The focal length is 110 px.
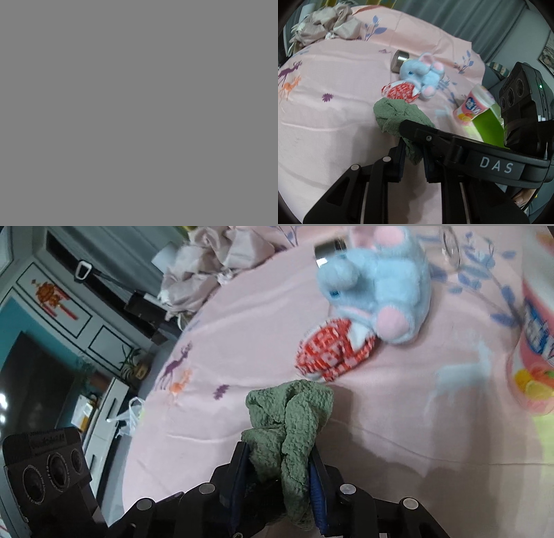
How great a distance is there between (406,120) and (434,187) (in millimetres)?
112

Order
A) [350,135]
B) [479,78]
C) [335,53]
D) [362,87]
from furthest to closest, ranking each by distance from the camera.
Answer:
[479,78] → [335,53] → [362,87] → [350,135]

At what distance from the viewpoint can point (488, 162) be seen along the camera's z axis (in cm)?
3.5

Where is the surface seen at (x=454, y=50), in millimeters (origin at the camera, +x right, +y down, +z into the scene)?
(233, -386, 537)

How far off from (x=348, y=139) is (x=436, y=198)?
5.90 inches

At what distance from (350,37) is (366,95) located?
34.9 centimetres

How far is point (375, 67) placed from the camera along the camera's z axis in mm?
252

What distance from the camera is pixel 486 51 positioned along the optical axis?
1009 mm

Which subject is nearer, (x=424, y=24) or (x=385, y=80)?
(x=385, y=80)

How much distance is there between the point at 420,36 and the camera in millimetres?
443

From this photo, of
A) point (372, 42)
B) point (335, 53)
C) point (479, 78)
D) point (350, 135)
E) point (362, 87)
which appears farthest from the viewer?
point (479, 78)

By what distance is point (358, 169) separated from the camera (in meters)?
0.06

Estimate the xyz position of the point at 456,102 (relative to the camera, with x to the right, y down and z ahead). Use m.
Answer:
(0.126, -0.033, 0.317)

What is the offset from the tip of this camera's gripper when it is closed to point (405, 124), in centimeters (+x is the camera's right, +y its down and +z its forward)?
(-1.0, -2.4, -3.1)

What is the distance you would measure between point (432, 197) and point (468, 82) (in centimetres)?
63.8

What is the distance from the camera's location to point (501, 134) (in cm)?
20.2

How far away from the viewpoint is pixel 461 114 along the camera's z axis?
24.7cm

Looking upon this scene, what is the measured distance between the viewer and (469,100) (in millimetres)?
222

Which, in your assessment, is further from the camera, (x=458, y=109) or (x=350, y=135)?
(x=458, y=109)

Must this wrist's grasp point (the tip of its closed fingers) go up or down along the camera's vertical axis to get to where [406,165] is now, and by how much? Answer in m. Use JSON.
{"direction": "down", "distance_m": 0.039}

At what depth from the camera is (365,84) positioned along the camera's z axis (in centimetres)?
19.8

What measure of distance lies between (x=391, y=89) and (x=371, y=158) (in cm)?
12.0

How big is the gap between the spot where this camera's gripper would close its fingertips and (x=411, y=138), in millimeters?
40

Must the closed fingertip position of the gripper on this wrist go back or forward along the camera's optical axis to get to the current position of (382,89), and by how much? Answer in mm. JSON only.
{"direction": "forward", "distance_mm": 75}

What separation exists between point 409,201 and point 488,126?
0.26m

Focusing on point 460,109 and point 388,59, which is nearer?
point 460,109

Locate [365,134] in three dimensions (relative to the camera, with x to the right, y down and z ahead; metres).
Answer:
(-0.072, 0.031, 0.138)
